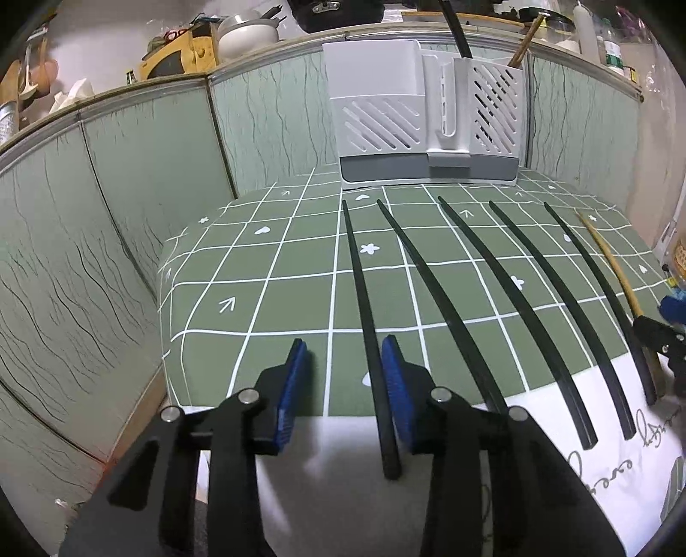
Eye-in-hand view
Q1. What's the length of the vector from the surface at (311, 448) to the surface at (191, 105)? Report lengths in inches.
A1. Estimated: 34.0 in.

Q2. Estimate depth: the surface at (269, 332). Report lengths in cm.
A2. I'd estimate 14.5 cm.

